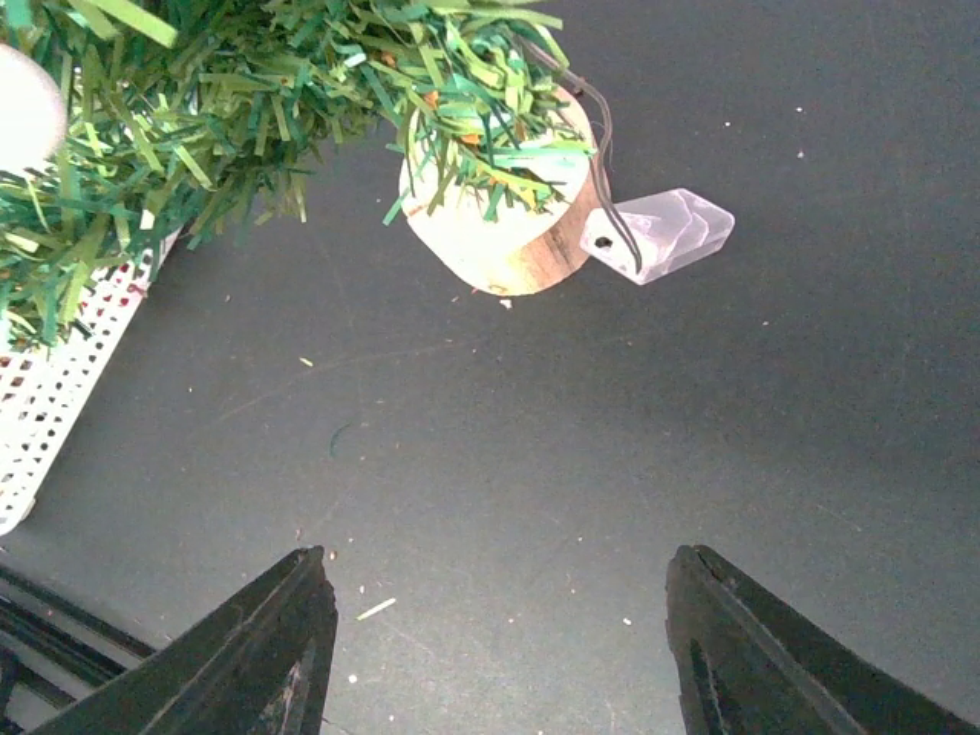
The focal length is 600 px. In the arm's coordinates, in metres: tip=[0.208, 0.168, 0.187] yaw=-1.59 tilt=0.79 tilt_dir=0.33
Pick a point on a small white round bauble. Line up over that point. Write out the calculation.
Small white round bauble: at (32, 107)
Going straight down, the gripper lands at: (635, 554)
Gap right in the picture ≈ -0.043 m
Gap up in the picture ≈ 0.059 m
Picture right, in the arm's axes = (cos(yaw), sin(yaw)) = (cos(-1.59), sin(-1.59)) = (-0.019, -1.000)
Picture up, in the arm's axes = (-sin(yaw), cos(yaw)) = (1.000, -0.019)
Move = gap right * picture right + gap up * picture up = -0.043 * (-0.019, -1.000) + 0.059 * (1.000, -0.019) = (0.060, 0.042) m
Goal = tip + move = (0.208, 0.168) + (0.060, 0.042) = (0.268, 0.210) m
Distance to move = sqrt(0.060^2 + 0.042^2) = 0.073 m
Lined up already (within 0.02 m)? 0.073 >= 0.02, so no
